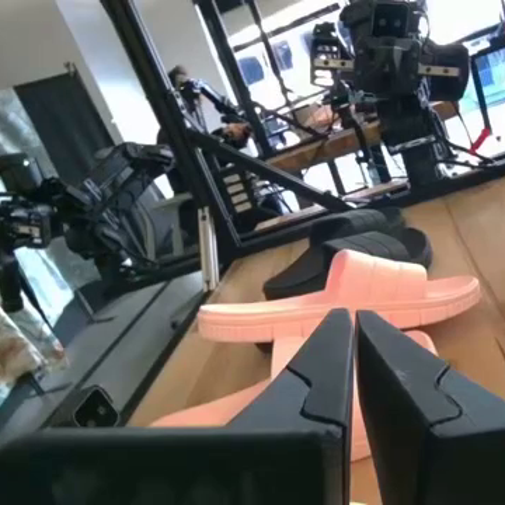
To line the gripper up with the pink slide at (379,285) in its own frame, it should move 3.8 cm right and 10.2 cm down.
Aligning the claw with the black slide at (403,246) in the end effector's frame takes 8.2 cm right and 11.8 cm down.
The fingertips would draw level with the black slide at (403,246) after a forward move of 39.1 cm.
